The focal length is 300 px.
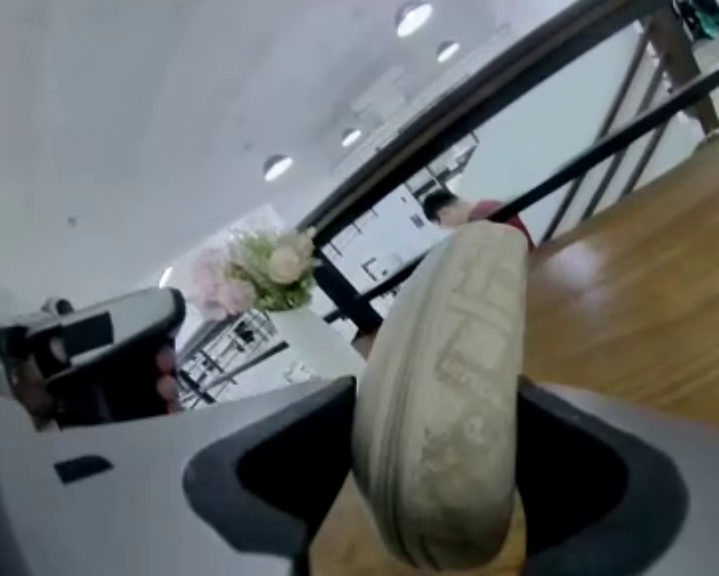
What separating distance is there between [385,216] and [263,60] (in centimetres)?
442.9

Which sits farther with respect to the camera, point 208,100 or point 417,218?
point 417,218

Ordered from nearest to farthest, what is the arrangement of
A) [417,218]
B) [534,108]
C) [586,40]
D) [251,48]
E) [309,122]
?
[586,40] < [534,108] < [251,48] < [309,122] < [417,218]

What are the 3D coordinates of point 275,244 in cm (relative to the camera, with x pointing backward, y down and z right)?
(-42.8, -5.9, -11.9)

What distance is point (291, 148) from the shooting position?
20.026 ft

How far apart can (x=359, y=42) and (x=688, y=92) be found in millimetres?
5292

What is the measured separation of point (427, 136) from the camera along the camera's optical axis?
460mm

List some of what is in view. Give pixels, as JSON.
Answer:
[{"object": "case", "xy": [447, 371]}]

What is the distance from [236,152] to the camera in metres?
4.991

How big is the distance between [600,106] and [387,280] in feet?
5.598

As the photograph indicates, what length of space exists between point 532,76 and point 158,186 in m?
5.134

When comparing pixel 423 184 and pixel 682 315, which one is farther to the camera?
pixel 423 184

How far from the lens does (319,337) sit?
501 mm

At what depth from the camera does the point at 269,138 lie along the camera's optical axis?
5.268m

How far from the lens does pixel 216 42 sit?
8.696ft

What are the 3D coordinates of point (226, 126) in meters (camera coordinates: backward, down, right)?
(-4.188, -2.355, -2.154)

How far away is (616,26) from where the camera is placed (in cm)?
23.6

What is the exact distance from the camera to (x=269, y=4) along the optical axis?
2.518 metres
